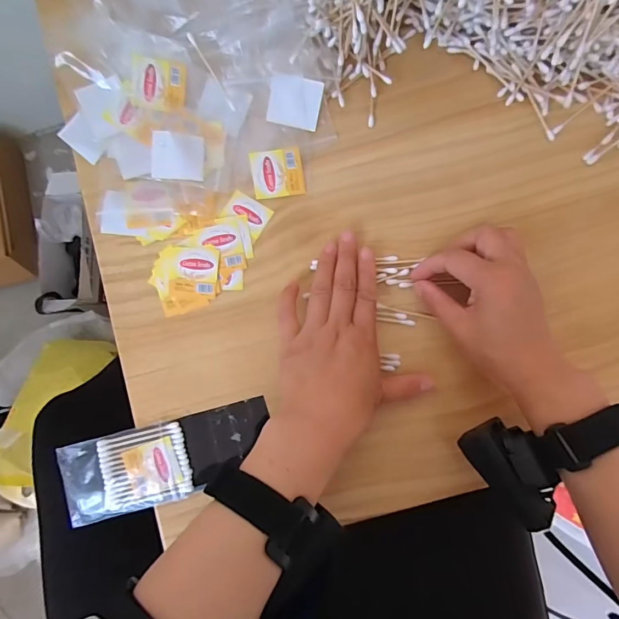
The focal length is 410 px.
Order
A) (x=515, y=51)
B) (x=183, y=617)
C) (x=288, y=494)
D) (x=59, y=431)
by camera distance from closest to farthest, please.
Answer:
(x=183, y=617) < (x=288, y=494) < (x=515, y=51) < (x=59, y=431)

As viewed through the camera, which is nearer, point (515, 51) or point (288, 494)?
point (288, 494)

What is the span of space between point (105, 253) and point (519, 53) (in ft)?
1.28

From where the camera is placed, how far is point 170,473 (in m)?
0.34

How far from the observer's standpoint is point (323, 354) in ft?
1.00

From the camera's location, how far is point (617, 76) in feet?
1.12

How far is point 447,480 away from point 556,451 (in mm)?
103

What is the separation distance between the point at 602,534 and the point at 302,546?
212 millimetres

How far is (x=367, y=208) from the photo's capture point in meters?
0.36

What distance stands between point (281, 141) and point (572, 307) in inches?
11.19

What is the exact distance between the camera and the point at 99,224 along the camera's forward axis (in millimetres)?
365

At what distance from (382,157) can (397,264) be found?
9.6 cm

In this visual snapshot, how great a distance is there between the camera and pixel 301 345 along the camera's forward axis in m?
0.31

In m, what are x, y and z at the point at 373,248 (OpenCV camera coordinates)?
(0.054, -0.052, 0.352)

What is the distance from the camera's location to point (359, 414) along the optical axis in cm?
28.7

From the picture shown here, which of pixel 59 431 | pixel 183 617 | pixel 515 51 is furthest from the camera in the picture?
pixel 59 431

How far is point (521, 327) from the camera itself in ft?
0.91

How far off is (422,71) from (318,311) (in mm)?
235

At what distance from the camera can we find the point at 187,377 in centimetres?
35.0

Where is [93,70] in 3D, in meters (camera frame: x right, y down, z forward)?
(-0.181, -0.200, 0.346)

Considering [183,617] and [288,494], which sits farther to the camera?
[288,494]

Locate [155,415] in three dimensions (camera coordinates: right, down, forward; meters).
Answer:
(-0.131, 0.090, 0.349)
